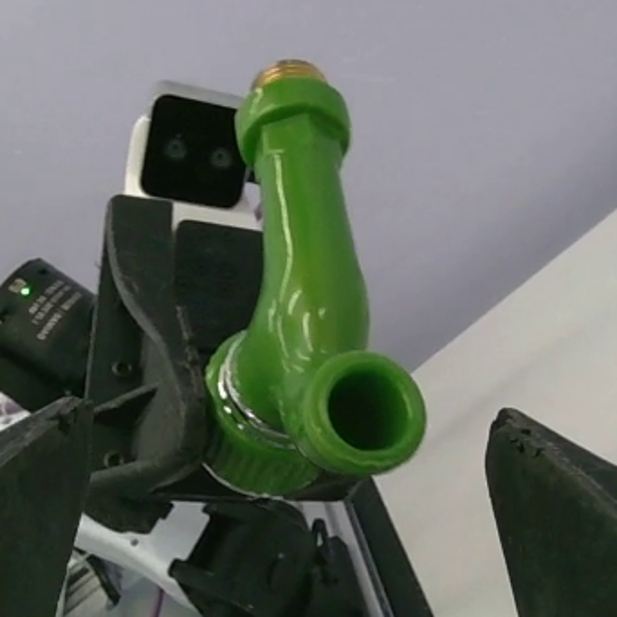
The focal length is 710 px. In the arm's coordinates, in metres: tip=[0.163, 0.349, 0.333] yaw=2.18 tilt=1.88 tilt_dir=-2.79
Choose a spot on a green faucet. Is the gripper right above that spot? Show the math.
Green faucet: pixel (309, 405)
Going straight down, the gripper lands: below the picture
Offset right in the picture ≈ 0.015 m
Offset up in the picture ≈ -0.022 m (measured parallel to the ground, though from here the point appears above the landing spot)
Picture right, in the arm's axes = (cos(yaw), sin(yaw)) = (cos(2.18), sin(2.18)) = (-0.572, 0.820)
Picture up, in the arm's axes = (-sin(yaw), cos(yaw)) = (-0.820, -0.572)
Move = offset right × picture right + offset up × picture up = 0.015 × (-0.572, 0.820) + (-0.022) × (-0.820, -0.572) = (0.009, 0.025) m
Target = tip + move = (0.163, 0.349) + (0.009, 0.025) = (0.172, 0.374) m
Length of the move = √(0.009² + 0.025²) = 0.027 m
Lined up (within 0.02 m)? 0.027 ≥ 0.02, so no
